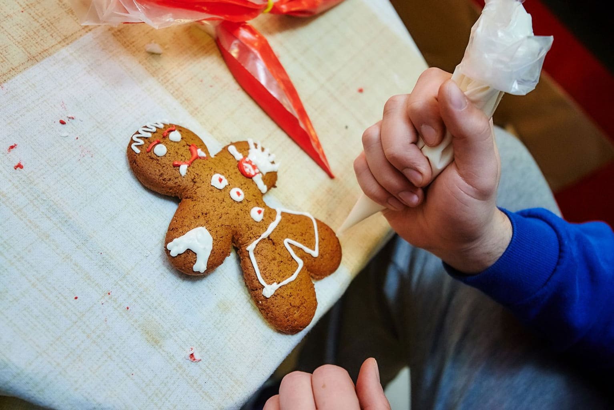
Report the longest visible dimension of the gingerbread man cookie @ <235, 220>.
=> 4.8 inches
